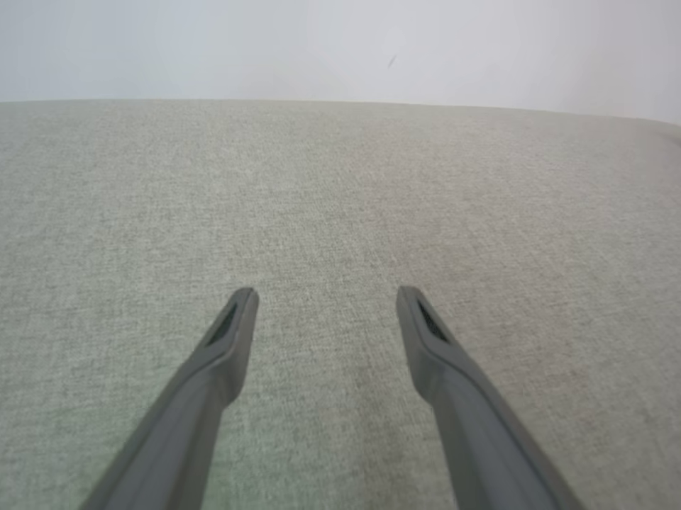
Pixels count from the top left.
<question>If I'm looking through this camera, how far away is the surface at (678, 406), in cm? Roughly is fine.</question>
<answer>From where the picture was taken, the surface at (678, 406) is about 13cm away.</answer>
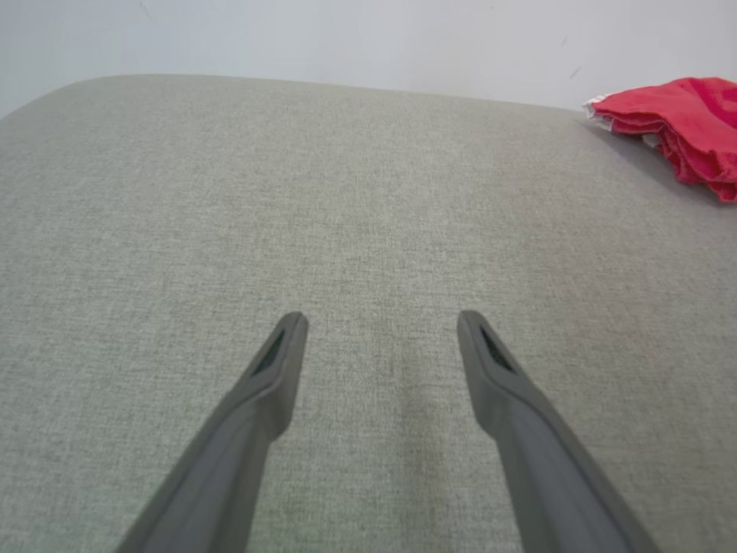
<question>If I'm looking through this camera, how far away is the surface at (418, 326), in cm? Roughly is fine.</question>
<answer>From where the picture was taken, the surface at (418, 326) is about 16cm away.</answer>
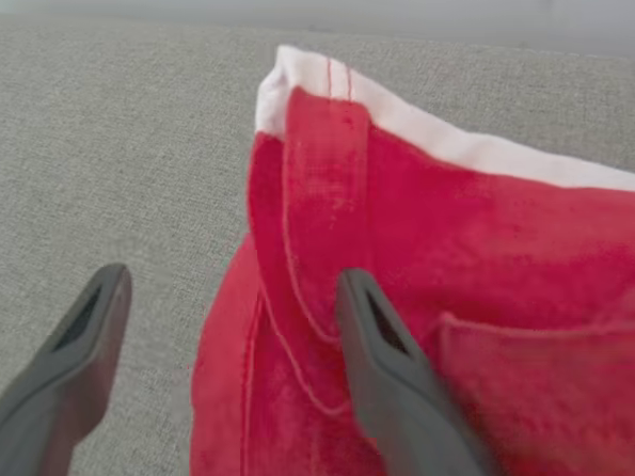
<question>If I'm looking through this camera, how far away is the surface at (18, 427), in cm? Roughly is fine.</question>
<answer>From where the picture was taken, the surface at (18, 427) is about 6cm away.</answer>
